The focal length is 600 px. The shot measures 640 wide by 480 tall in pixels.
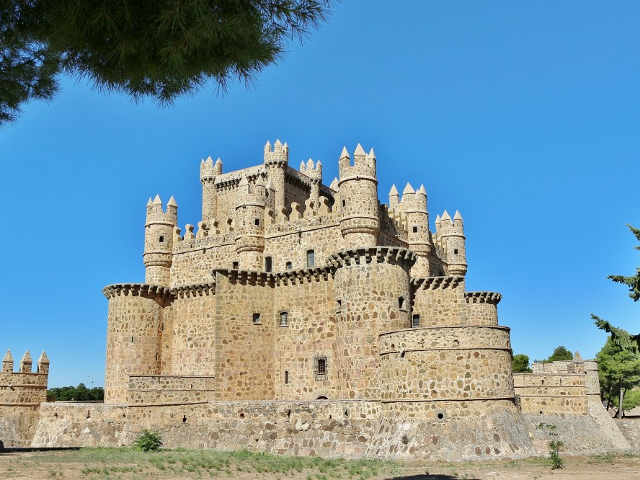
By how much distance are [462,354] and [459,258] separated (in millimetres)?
18901

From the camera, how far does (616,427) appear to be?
39.8m

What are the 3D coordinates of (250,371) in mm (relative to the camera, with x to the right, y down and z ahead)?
(-3653, 6903, 31243)

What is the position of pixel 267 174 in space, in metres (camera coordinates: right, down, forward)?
(-3.73, -4.58, 41.84)

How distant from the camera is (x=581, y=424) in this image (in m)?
35.0

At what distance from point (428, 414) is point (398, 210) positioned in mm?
18270

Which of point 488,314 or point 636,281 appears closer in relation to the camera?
point 636,281

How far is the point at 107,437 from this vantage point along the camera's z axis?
96.6 feet

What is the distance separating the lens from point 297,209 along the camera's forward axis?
1435 inches

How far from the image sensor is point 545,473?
1890cm

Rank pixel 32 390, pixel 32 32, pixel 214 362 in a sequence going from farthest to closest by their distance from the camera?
pixel 32 390
pixel 214 362
pixel 32 32

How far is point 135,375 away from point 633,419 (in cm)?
3478

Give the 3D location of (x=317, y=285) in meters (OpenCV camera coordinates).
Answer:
(-0.14, 2.40, 31.32)

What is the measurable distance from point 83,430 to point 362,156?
2051 centimetres

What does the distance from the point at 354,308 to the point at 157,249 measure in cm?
1634

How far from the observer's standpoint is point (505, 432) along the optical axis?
22995 mm

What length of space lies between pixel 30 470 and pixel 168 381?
12486 millimetres

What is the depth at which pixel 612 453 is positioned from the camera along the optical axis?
2415cm

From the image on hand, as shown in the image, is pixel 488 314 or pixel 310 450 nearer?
pixel 310 450

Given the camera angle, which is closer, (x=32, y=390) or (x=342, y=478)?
(x=342, y=478)

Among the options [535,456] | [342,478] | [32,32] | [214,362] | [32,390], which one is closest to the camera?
[32,32]

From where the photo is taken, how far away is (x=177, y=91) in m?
12.8

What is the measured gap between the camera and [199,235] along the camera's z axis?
38.4 meters
